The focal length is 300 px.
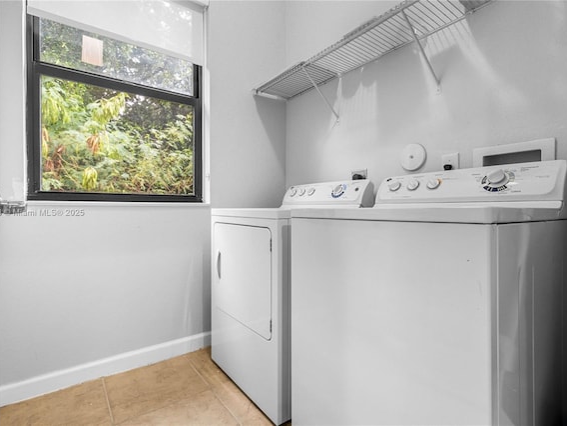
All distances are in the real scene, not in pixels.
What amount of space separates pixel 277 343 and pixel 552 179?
122 cm

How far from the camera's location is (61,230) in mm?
1594

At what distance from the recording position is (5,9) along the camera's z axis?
141cm

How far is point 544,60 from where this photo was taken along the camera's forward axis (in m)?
1.23

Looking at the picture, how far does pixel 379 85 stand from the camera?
5.94 ft

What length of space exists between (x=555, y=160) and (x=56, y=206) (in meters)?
2.27

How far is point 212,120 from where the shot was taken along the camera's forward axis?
2112mm

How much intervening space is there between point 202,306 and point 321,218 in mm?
1350

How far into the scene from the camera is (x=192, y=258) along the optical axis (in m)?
2.04

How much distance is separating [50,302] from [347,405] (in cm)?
157

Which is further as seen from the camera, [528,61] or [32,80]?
[32,80]

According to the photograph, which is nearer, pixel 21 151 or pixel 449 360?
pixel 449 360

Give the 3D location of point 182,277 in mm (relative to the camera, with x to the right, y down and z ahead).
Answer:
(-683, 433, 2001)

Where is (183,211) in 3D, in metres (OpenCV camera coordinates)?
(-0.68, -0.01, 2.00)

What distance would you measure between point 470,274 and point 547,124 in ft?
3.01

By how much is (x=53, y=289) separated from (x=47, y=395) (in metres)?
0.54

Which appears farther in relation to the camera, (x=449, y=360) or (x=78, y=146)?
(x=78, y=146)

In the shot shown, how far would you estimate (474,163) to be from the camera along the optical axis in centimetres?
141

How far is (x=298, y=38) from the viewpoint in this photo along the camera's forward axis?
2.40 m

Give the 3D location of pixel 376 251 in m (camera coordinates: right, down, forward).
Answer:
(0.29, 0.12, 0.93)

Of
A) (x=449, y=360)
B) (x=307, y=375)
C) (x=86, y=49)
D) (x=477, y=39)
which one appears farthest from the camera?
(x=86, y=49)

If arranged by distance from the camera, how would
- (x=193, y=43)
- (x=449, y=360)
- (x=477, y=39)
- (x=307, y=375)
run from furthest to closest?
(x=193, y=43) → (x=477, y=39) → (x=307, y=375) → (x=449, y=360)

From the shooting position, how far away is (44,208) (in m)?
1.54
